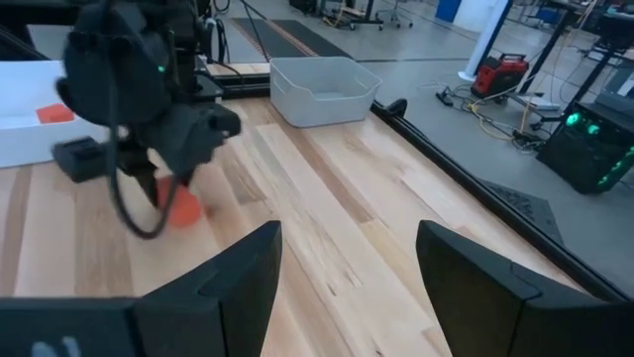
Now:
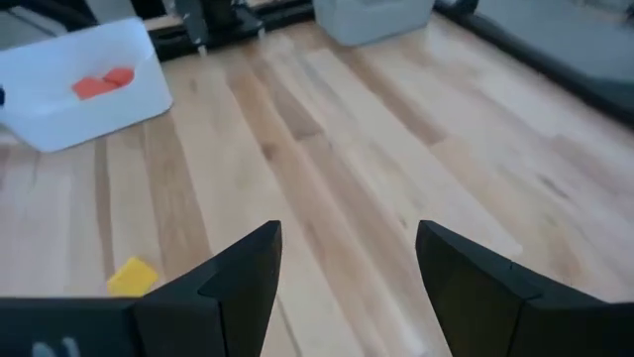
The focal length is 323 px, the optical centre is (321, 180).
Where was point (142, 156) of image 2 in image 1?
[72, 198]
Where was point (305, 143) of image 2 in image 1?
[247, 207]
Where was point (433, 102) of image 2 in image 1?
[365, 186]
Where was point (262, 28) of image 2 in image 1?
[219, 96]
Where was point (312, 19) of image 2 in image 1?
[267, 96]
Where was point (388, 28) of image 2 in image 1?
[333, 117]
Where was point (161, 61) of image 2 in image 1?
hidden
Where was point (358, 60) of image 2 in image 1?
[304, 140]
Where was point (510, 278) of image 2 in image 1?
on the gripper
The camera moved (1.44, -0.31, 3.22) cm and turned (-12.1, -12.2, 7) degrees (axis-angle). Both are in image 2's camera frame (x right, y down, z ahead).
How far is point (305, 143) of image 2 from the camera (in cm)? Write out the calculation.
In image 1: (247, 207)
Lens distortion: small
Corrected for the turn = (247, 207) rotated by (12.1, 12.2, -7) degrees = (317, 143)
Parallax in x = 317 − 305 = 12 px
Pixels from centre = 317 − 321 = -4 px
Depth = (focal length × move right − pixels from centre × move ahead) ÷ parallax = (323 × 1.44 − (-4) × 3.22) ÷ 12 = (465.12 − (-12.88)) ÷ 12 = 478 ÷ 12 = 39.8 cm
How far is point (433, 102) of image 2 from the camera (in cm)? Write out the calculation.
In image 1: (365, 186)
Lens distortion: small
Corrected for the turn = (365, 186) rotated by (12.1, 12.2, -7) degrees = (436, 105)
Parallax in x = 436 − 433 = 3 px, too small to triangulate
Estimated depth ≈ 43.2 cm
